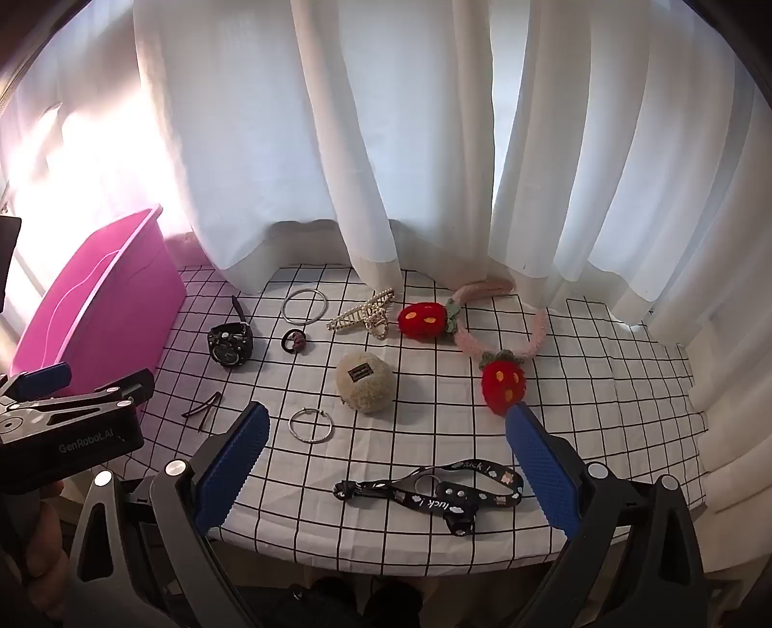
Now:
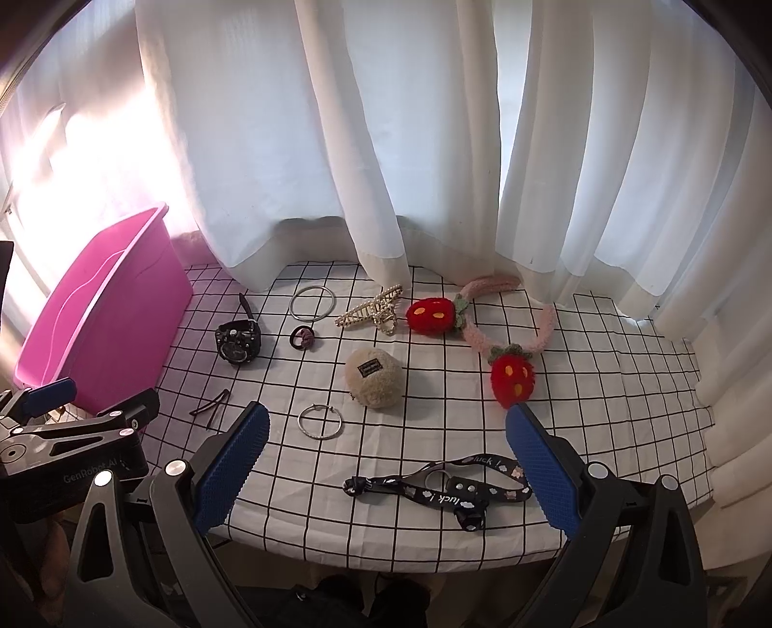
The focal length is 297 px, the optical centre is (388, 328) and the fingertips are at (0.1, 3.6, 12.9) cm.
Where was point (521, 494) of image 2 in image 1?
[511, 499]
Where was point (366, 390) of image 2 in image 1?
[356, 394]
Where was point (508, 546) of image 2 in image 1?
[498, 551]
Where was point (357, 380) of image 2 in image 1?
[347, 384]
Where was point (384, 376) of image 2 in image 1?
[374, 380]
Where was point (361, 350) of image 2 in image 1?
[352, 355]
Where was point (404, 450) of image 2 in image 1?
[394, 455]
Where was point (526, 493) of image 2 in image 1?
[515, 499]
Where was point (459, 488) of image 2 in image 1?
[449, 493]
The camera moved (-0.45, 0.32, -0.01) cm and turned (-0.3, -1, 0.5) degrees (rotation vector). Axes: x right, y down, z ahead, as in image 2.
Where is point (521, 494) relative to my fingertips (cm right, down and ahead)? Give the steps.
In image 1: (511, 499)
Lens distortion: too large to triangulate
Estimated depth ≈ 26.6 cm
Right of the camera ≈ 14.7 cm
Down from the camera ≈ 18.3 cm
Offset = (right, down, depth) − fingertips = (14.7, 18.3, 26.6) − (0.1, 3.6, 12.9) = (14.6, 14.7, 13.7) cm
Is that point where the fingertips would close? no
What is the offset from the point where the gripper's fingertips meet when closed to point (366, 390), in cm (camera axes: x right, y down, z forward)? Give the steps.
In image 1: (356, 394)
Lens distortion: small
Without the rotation = (356, 394) rotated by (0.3, 1, -0.5) degrees = (362, 393)
Shift in x = 362 − 366 = -4 px, too small to triangulate
Estimated depth ≈ 32.0 cm
Right of the camera = (x − centre x) × depth / focal length = (366 − 388) × 32.0 / 297 = -2.4 cm
Down from the camera = (y − centre y) × depth / focal length = (390 − 328) × 32.0 / 297 = 6.7 cm
Offset = (right, down, depth) − fingertips = (-2.4, 6.7, 32.0) − (0.1, 3.6, 12.9) = (-2.5, 3.1, 19.1) cm
Is that point where the fingertips would close? no
